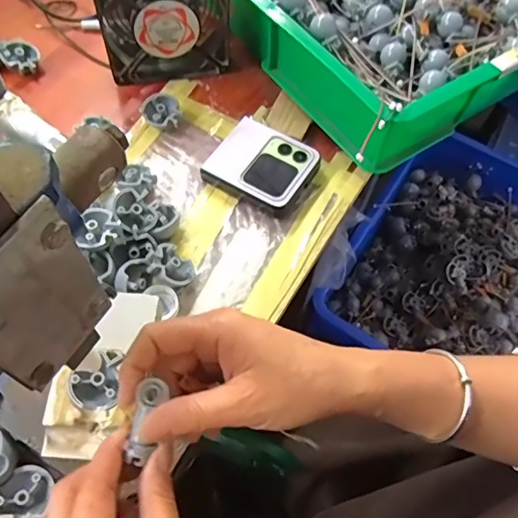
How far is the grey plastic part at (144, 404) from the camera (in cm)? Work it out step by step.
Opposite edges: (157, 378), (131, 465)
Physical size parallel to the image plane ≈ 4.8 cm
Size in pixels = √((157 - 131)² + (465 - 378)²) = 91 px
Focal length ≈ 500 px
Depth = focal length · physical size / size in pixels = 500 · 4.8 / 91 = 26.4 cm
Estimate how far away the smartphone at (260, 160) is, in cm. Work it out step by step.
Opposite edges: (220, 143), (306, 186)
Physical size parallel to the image plane ≈ 8.9 cm
Size in pixels = √((306 - 220)² + (186 - 143)²) = 96 px
Depth = focal length · physical size / size in pixels = 500 · 8.9 / 96 = 46.4 cm
